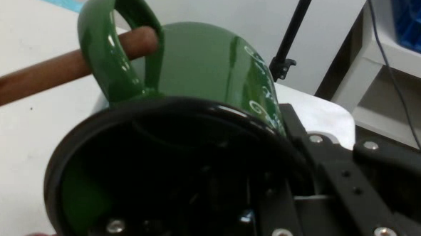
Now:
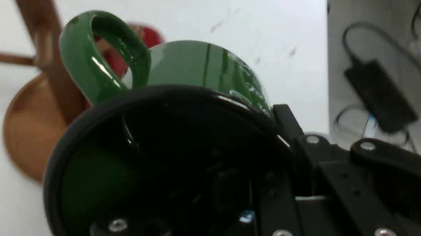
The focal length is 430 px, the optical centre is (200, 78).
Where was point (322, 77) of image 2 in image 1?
out of view
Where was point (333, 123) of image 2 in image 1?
out of view
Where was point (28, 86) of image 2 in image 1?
out of view
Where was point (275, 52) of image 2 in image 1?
out of view
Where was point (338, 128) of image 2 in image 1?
out of view
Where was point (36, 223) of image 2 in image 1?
out of view
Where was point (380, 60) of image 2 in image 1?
out of view
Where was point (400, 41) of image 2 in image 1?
out of view
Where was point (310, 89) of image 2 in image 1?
out of view
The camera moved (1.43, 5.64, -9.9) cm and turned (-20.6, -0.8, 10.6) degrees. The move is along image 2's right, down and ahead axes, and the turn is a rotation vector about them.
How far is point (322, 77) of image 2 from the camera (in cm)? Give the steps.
In image 1: out of view, so can't triangulate
Depth by eye ≈ 51.0 cm
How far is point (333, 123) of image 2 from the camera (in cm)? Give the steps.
In image 1: out of view, so can't triangulate
Depth by eye ≈ 107.1 cm
